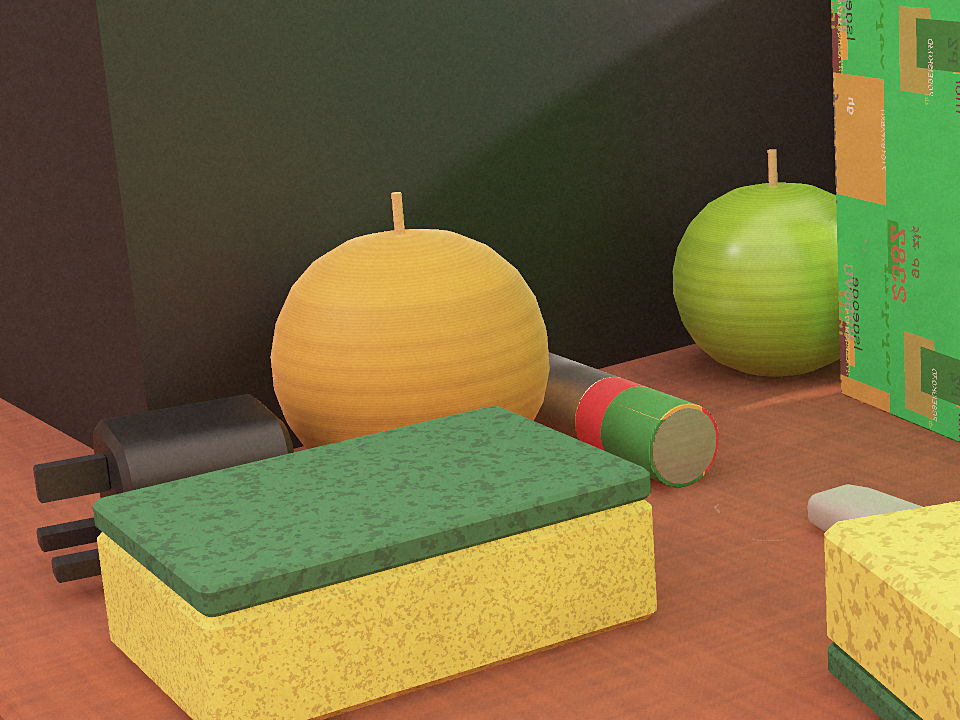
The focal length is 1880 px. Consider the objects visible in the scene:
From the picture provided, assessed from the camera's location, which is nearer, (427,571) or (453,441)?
(427,571)

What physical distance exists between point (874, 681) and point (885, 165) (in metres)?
0.188

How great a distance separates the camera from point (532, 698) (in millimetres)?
353

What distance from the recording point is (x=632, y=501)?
1.230 ft

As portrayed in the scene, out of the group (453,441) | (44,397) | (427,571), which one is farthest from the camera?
(44,397)

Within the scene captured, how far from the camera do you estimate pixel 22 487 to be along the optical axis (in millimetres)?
500

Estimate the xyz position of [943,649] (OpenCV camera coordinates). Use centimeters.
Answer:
(7.5, 4.7, 30.4)

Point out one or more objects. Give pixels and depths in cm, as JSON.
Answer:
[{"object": "battery", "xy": [630, 421], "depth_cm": 46.1}]

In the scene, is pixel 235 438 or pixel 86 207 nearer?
pixel 235 438

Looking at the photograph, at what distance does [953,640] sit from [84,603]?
200mm

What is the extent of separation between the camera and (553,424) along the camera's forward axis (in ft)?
1.613

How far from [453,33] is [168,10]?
0.281ft

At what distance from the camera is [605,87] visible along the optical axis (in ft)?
1.812

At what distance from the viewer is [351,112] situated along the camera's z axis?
1.661 ft

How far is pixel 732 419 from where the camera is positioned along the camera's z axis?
1.676 ft

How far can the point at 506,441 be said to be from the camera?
0.401m

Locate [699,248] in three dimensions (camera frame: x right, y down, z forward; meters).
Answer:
(0.062, -0.032, 0.531)

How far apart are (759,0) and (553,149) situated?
88 mm
